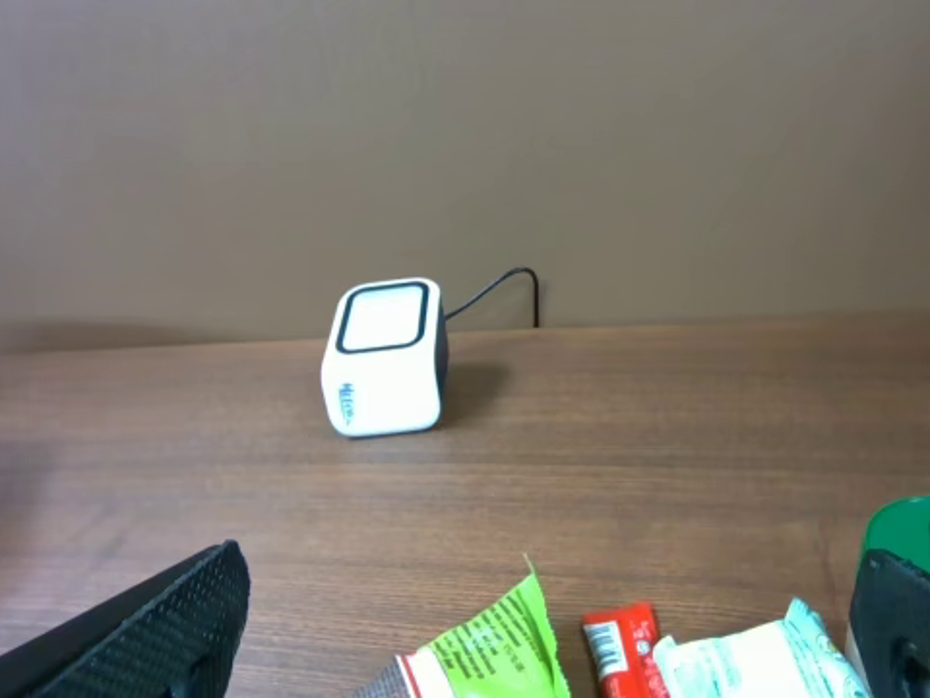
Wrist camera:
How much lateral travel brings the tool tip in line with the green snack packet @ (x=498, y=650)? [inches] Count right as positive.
-0.9
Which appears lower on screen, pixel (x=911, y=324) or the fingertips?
the fingertips
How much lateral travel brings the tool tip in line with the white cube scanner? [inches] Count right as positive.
-5.0
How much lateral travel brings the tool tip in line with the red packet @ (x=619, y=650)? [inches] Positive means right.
1.2
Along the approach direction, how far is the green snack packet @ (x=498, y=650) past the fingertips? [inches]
4.7
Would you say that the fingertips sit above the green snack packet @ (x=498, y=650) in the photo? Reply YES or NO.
YES
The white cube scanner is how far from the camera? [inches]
19.0
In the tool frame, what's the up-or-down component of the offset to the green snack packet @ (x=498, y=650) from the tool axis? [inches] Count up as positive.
-6.2
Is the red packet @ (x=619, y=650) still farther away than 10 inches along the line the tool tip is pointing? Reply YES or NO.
NO
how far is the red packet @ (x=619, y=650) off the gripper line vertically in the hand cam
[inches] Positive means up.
-6.9
